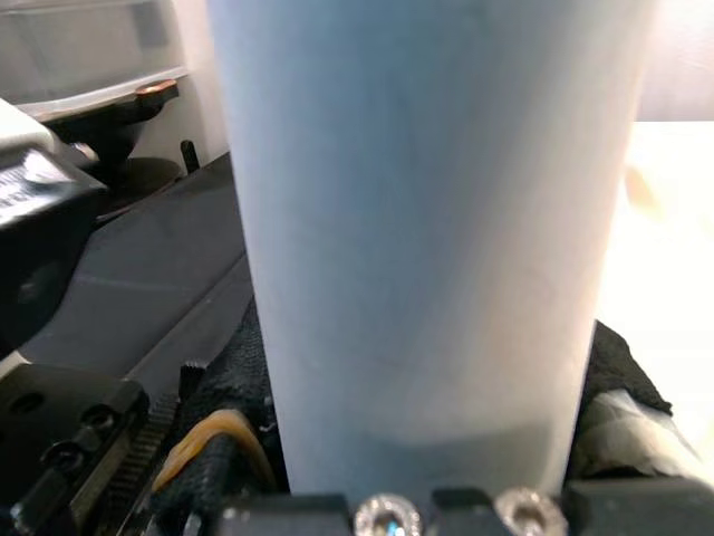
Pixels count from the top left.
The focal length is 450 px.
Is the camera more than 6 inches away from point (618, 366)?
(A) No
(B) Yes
(A) No
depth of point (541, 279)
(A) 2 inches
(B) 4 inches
(A) 2 inches
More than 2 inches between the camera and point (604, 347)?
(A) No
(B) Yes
(B) Yes
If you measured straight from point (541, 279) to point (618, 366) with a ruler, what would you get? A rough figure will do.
1 inch.
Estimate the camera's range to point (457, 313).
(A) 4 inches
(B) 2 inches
(B) 2 inches
